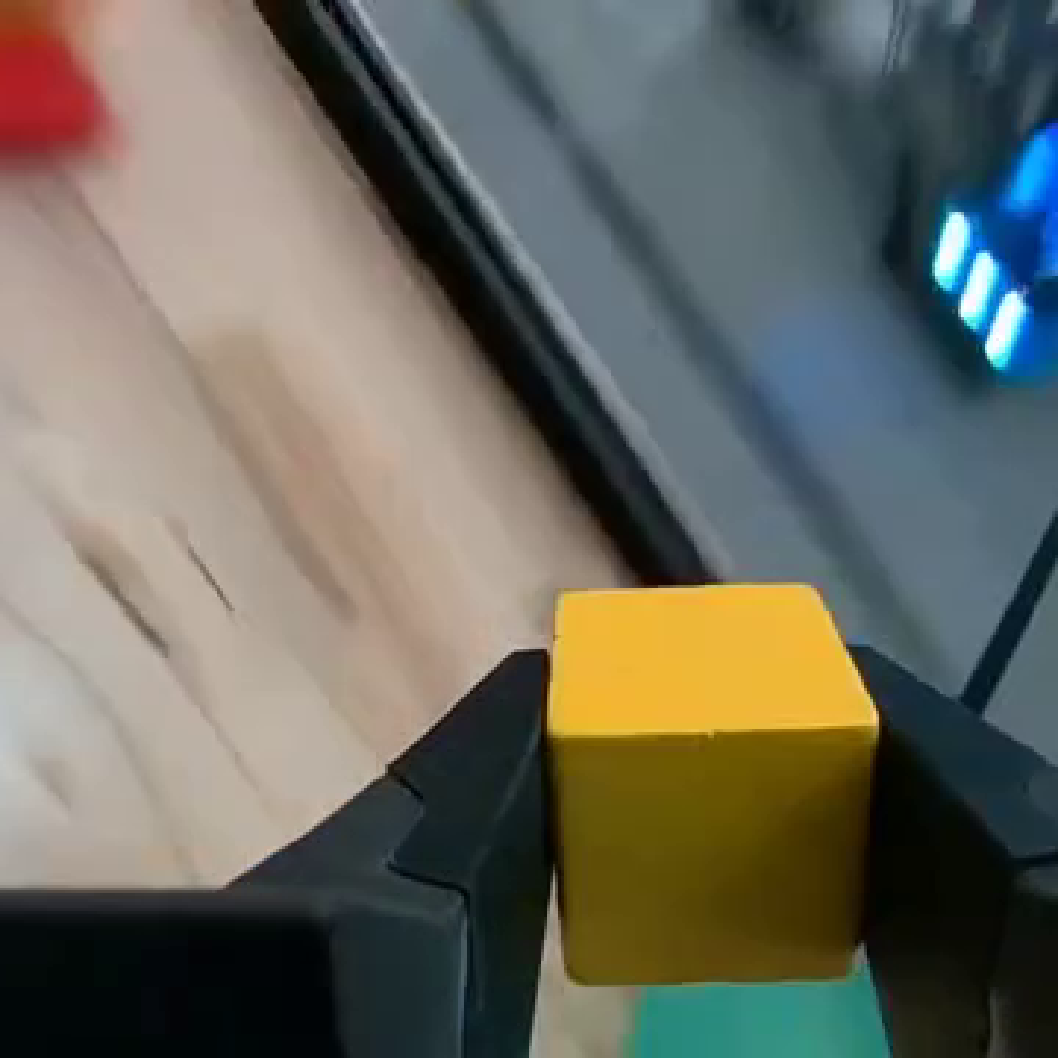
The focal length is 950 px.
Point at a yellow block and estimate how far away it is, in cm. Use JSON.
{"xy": [709, 771], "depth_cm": 8.1}
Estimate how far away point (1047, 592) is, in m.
2.602
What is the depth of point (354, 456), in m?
0.289
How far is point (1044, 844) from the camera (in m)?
0.063
